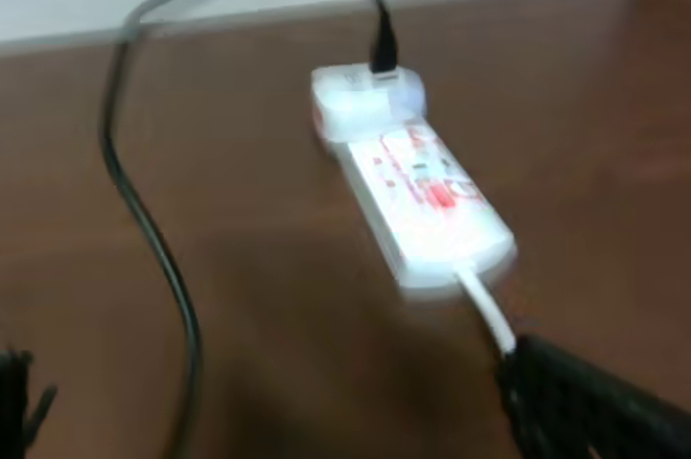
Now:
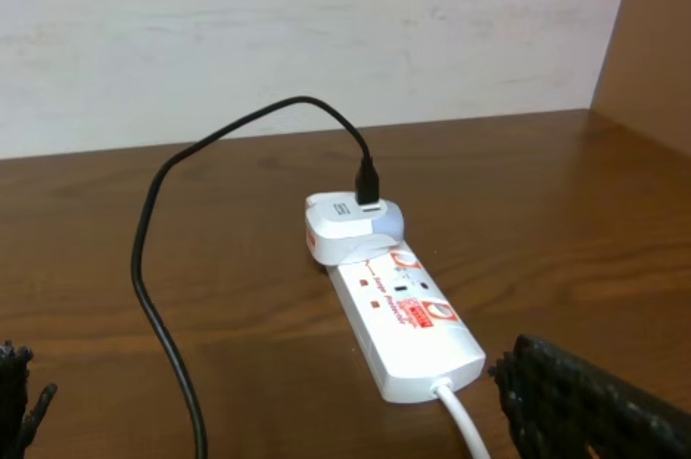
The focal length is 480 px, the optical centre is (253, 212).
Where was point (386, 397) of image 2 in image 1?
[402, 282]
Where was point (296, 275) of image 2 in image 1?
[300, 159]
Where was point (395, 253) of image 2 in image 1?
[412, 129]
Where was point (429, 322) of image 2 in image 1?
[451, 202]
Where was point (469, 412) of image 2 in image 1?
[492, 294]
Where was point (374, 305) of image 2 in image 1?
[390, 184]
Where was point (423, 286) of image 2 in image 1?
[444, 163]
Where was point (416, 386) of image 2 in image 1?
[435, 270]
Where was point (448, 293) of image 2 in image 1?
[472, 171]
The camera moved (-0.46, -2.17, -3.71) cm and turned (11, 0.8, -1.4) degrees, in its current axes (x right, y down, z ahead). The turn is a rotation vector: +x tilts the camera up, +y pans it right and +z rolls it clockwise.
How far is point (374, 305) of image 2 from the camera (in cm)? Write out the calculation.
Same point in image 1: (390, 184)
Lens distortion: small
Without the rotation = (390, 184) rotated by (-11, -0.8, 1.4) degrees = (383, 280)
Parallax in y = 280 − 305 = -25 px
Pixels from centre = 280 − 212 = 68 px
Depth = (focal length × move down − pixels from centre × move ahead) ÷ parallax = (480 × (-2.17) − 68 × (-3.71)) ÷ (-25) = (-1041.6 − (-252.28)) ÷ (-25) = -789.32 ÷ (-25) = 31.6 cm
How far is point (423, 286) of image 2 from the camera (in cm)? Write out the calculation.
Same point in image 1: (444, 163)
Lens distortion: small
Without the rotation = (444, 163) rotated by (-11, -0.8, 1.4) degrees = (436, 260)
Parallax in y = 260 − 286 = -26 px
Pixels from centre = 260 − 212 = 48 px
Depth = (focal length × move down − pixels from centre × move ahead) ÷ parallax = (480 × (-2.17) − 48 × (-3.71)) ÷ (-26) = (-1041.6 − (-178.08)) ÷ (-26) = -863.52 ÷ (-26) = 33.2 cm
